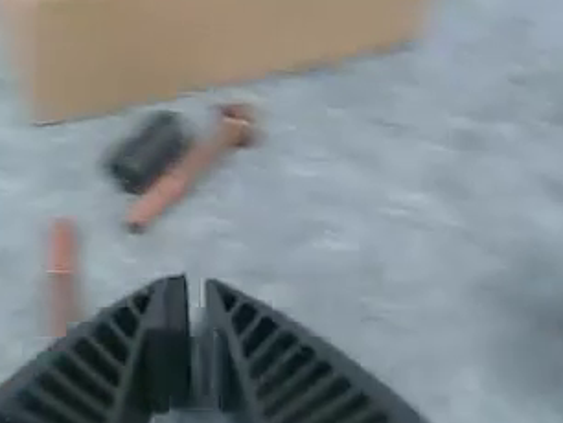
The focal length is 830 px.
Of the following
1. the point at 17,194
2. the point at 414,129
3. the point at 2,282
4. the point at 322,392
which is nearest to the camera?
the point at 322,392

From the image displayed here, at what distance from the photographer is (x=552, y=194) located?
0.354 meters

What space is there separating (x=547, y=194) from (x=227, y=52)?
147 millimetres

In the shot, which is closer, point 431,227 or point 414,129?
point 431,227

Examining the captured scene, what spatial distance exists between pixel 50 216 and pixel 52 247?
2.1cm

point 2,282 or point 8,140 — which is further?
point 8,140

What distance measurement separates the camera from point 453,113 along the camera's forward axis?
1.238 feet

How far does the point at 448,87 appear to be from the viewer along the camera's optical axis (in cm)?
38.8

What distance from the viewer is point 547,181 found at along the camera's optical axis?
14.11 inches

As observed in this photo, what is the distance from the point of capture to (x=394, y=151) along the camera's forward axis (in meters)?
0.356

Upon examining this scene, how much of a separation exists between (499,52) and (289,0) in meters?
0.125

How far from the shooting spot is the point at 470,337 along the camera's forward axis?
0.991ft

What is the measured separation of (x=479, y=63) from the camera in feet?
1.324

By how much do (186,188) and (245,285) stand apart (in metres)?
0.047

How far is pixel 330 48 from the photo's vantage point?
0.378 meters

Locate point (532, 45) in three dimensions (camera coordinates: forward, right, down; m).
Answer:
(0.418, 0.125, -0.083)

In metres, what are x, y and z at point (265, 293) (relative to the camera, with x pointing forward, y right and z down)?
(0.300, -0.006, 0.029)

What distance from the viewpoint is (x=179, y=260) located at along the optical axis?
30.3 centimetres

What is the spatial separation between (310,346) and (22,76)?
0.261 meters

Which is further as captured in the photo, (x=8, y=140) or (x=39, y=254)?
(x=8, y=140)

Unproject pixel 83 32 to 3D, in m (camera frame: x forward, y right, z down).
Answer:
(0.307, -0.075, -0.068)

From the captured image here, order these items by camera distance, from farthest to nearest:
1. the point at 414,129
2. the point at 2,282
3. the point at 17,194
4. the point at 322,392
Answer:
the point at 414,129 → the point at 17,194 → the point at 2,282 → the point at 322,392
